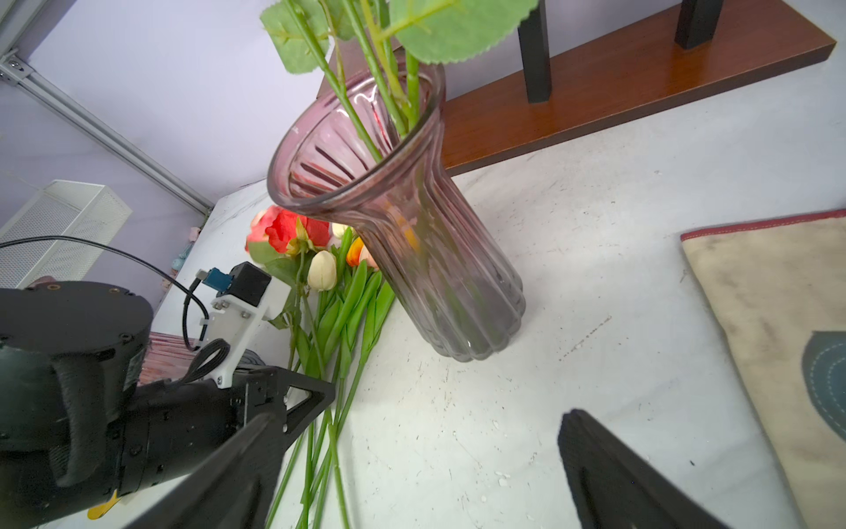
The TCP, moving up or down in the tool frame to center on the stem at (x=339, y=89), needs to go 0.093m up.
In the pointing direction, the distance still to close between the jaws and the stem at (x=339, y=89) is 0.122m.
To bring the tool in line with the stem at (x=339, y=89), nudge it left.
